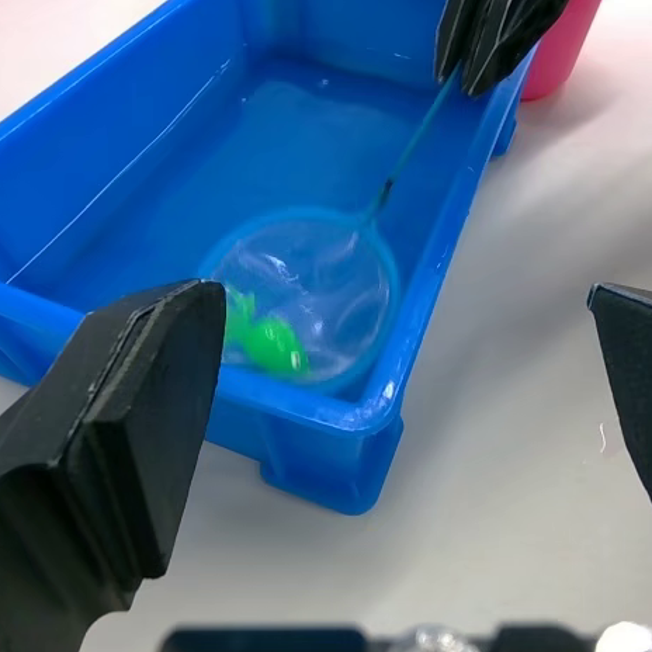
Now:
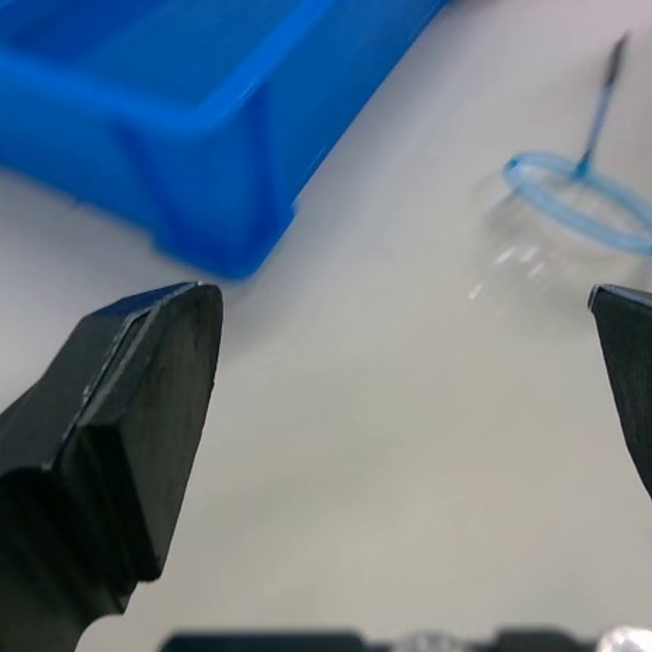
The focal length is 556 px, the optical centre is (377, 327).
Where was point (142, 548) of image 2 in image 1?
on the gripper
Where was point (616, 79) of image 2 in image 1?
hidden
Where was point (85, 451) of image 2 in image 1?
on the gripper
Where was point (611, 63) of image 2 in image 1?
hidden
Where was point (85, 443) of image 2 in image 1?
on the gripper
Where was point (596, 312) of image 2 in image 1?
on the gripper
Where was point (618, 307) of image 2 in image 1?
on the gripper
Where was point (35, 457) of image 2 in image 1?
on the gripper
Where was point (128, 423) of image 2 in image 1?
on the gripper
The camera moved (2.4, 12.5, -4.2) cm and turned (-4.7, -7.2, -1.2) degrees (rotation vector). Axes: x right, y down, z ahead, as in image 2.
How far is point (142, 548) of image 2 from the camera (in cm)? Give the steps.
In image 1: it moves with the camera, so can't triangulate
Depth ≈ 6.5 cm
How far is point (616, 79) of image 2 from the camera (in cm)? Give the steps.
In image 1: hidden, so can't triangulate
Depth ≈ 30.9 cm
